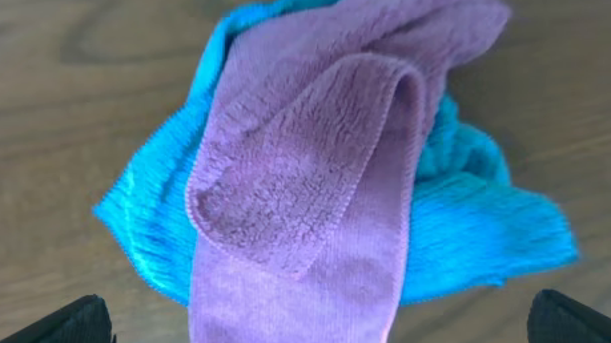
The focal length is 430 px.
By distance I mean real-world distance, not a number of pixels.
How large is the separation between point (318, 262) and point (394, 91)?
85 mm

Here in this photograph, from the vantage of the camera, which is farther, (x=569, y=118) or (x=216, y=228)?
(x=569, y=118)

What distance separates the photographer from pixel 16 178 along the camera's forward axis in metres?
0.26

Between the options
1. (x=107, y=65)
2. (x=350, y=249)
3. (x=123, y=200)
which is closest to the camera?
(x=350, y=249)

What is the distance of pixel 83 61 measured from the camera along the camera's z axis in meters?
0.27

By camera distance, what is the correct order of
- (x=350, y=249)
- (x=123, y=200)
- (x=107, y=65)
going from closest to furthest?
(x=350, y=249) < (x=123, y=200) < (x=107, y=65)

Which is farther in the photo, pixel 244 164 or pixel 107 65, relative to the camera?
pixel 107 65

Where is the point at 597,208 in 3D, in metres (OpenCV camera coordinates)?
(0.164, 0.021, 0.239)

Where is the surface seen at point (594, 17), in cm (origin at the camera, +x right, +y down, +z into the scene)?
(17.6, -9.4, 25.8)

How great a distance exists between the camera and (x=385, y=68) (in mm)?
184

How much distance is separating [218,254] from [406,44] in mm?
140

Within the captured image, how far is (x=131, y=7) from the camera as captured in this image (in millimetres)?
277

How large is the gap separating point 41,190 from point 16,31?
0.11 metres

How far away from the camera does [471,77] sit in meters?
0.26

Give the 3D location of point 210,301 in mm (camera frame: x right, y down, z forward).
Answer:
(-49, 67, 224)

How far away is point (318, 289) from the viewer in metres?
0.21

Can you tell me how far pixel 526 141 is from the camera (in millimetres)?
248

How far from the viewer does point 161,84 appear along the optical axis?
0.874 ft

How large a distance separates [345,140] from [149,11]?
170 mm

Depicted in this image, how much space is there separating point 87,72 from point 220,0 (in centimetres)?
9.5

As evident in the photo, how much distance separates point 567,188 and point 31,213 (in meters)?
0.31

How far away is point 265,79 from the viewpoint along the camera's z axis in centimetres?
21.4

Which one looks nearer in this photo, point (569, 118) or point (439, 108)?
point (439, 108)
